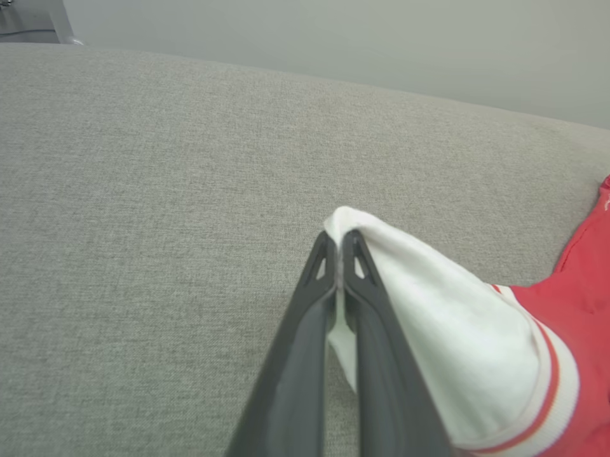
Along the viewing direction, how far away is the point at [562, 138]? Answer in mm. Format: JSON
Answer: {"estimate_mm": 365}
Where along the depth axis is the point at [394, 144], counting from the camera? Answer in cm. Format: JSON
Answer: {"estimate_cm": 27.3}
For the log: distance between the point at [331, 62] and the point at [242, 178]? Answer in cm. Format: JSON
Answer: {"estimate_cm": 43.2}
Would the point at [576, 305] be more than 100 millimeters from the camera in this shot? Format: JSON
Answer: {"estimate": true}
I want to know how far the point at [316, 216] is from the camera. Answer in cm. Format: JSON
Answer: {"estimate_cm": 20.7}
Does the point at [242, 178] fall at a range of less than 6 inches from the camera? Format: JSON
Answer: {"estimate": false}
